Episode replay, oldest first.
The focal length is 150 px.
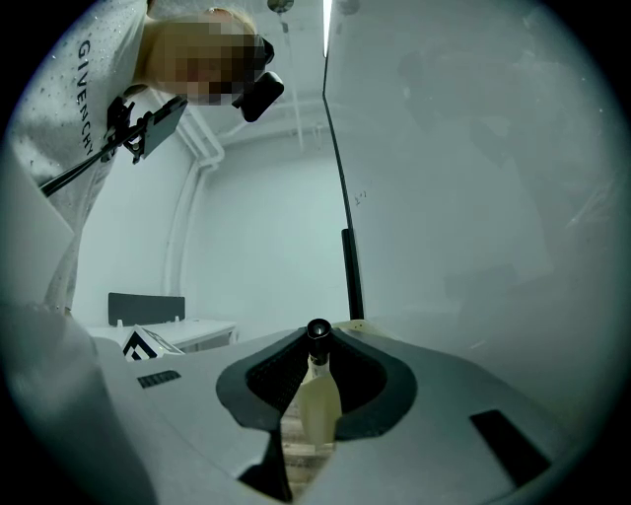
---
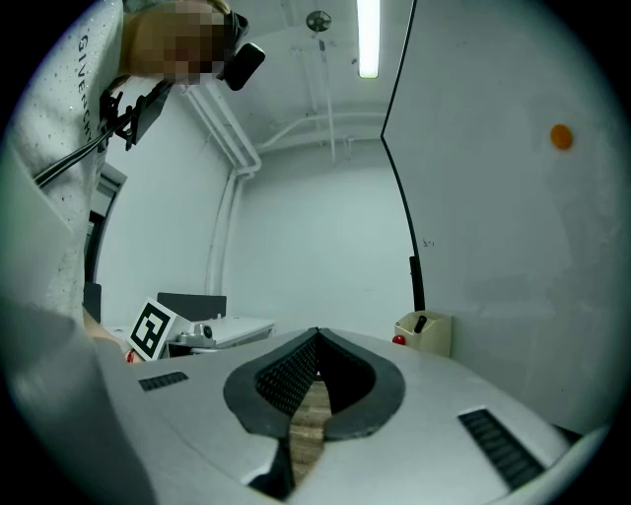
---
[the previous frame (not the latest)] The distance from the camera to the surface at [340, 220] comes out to 1.7 meters.
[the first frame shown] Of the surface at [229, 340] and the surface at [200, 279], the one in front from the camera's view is the surface at [229, 340].
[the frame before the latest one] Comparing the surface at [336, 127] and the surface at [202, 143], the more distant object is the surface at [202, 143].
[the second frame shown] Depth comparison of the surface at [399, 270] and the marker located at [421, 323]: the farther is the surface at [399, 270].
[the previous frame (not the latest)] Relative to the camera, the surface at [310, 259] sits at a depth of 1.6 meters.
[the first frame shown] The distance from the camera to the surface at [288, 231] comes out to 1.7 meters.
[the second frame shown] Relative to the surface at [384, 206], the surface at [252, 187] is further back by 0.4 meters.
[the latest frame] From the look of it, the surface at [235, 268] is 2.0 meters from the camera.
